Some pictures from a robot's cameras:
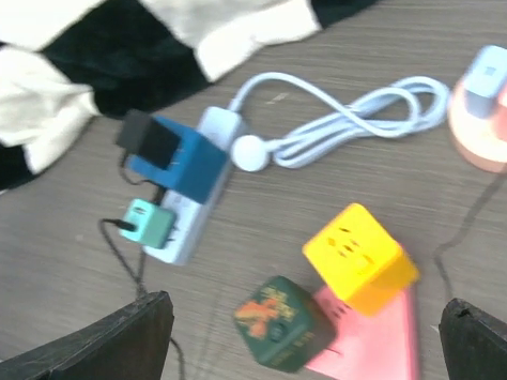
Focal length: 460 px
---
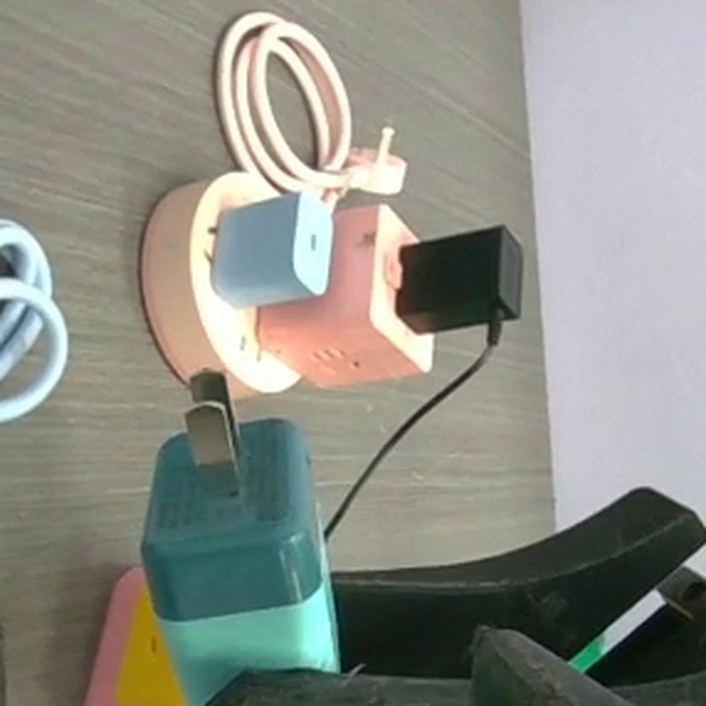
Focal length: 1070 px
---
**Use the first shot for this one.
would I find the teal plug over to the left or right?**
left

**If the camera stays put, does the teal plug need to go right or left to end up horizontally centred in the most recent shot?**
right

